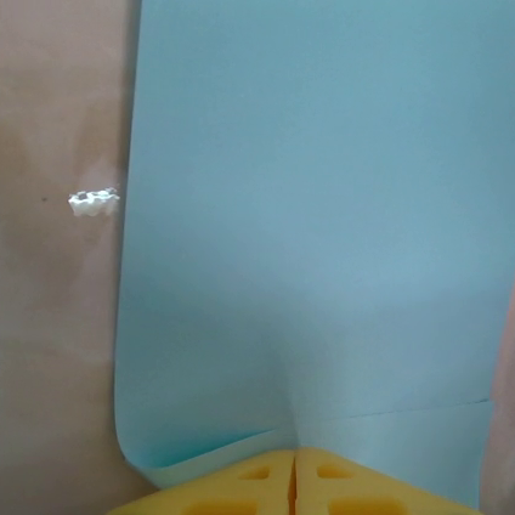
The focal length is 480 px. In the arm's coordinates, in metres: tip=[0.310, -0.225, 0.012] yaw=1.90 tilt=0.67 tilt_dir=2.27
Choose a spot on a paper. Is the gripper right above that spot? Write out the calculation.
Paper: at (334, 152)
Spot straight below the gripper: (290, 469)
Error right in the picture: about 0.009 m
Error up in the picture: about 0.060 m
Picture right, in the arm's axes = (cos(yaw), sin(yaw)) = (cos(1.90), sin(1.90)) = (-0.323, 0.946)
Picture up, in the arm's axes = (-sin(yaw), cos(yaw)) = (-0.946, -0.323)
Move = error right * picture right + error up * picture up = 0.009 * (-0.323, 0.946) + 0.060 * (-0.946, -0.323) = (-0.060, -0.011) m
Target = tip + move = (0.310, -0.225) + (-0.060, -0.011) = (0.250, -0.236) m
Distance to move = sqrt((-0.060)^2 + (-0.011)^2) = 0.061 m
Lined up (within 0.02 m)? 0.061 >= 0.02, so no
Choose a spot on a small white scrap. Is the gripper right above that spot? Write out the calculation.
Small white scrap: at (91, 203)
Spot straight below the gripper: (290, 469)
Error right in the picture: about -0.033 m
Error up in the picture: about 0.052 m
Picture right, in the arm's axes = (cos(yaw), sin(yaw)) = (cos(1.90), sin(1.90)) = (-0.323, 0.946)
Picture up, in the arm's axes = (-sin(yaw), cos(yaw)) = (-0.946, -0.323)
Move = error right * picture right + error up * picture up = -0.033 * (-0.323, 0.946) + 0.052 * (-0.946, -0.323) = (-0.039, -0.048) m
Target = tip + move = (0.310, -0.225) + (-0.039, -0.048) = (0.271, -0.273) m
Distance to move = sqrt((-0.039)^2 + (-0.048)^2) = 0.062 m
Lined up (within 0.02 m)? 0.062 >= 0.02, so no
